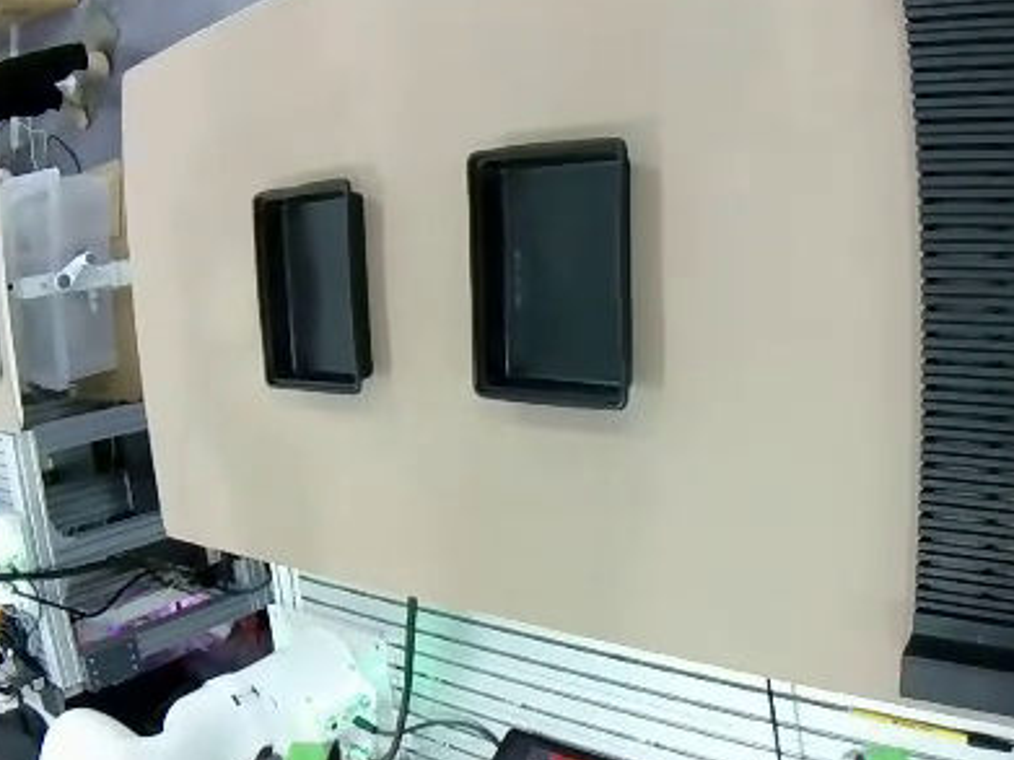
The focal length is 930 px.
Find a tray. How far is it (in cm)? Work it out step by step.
Position in the image: (545, 201)
Endpoints: (548, 144), (553, 404)
Apparent size = √((553 - 548)² + (404 - 144)²) = 260 px
Real size ≈ 19.1 cm
Distance = focal length × real size / apparent size = 930 × 19.1 / 260 = 68.3 cm
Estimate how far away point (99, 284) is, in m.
1.84
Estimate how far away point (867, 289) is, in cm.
55.4
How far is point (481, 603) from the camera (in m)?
0.81
